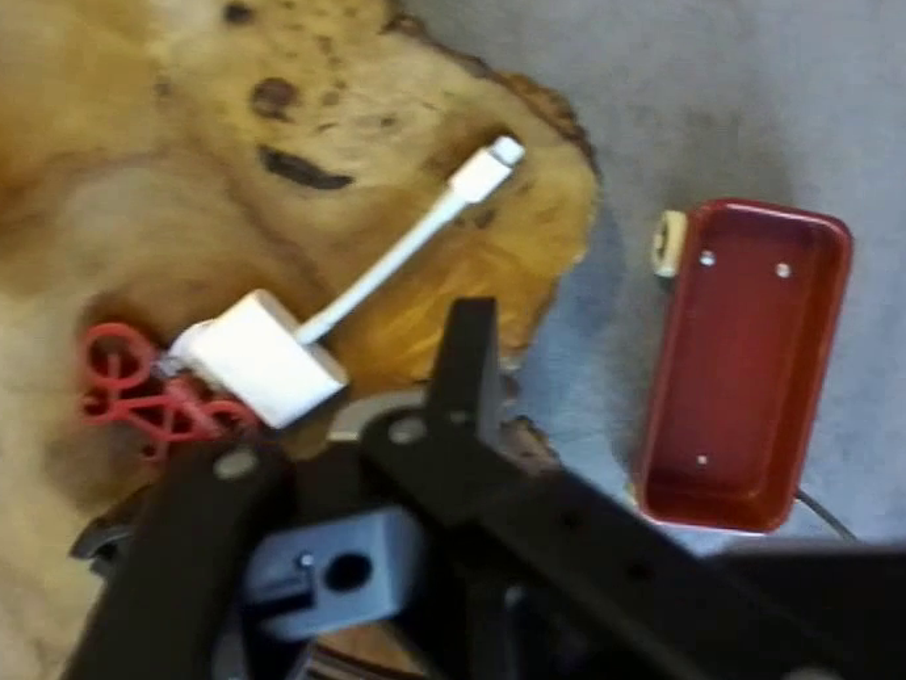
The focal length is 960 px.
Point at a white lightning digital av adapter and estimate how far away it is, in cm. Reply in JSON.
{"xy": [263, 360], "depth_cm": 27.7}
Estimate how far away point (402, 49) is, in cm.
23.7
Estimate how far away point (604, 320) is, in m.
0.315
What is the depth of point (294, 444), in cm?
29.3
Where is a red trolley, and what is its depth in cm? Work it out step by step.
Position in the image: (749, 365)
Endpoints: (659, 353), (822, 381)
Span in the image = sqrt((822 - 659)^2 + (381 - 353)^2) = 165 px
Physical span ≈ 5.6 cm
Distance = focal length * physical span / span in the image = 960 * 5.6 / 165 = 32.6 cm
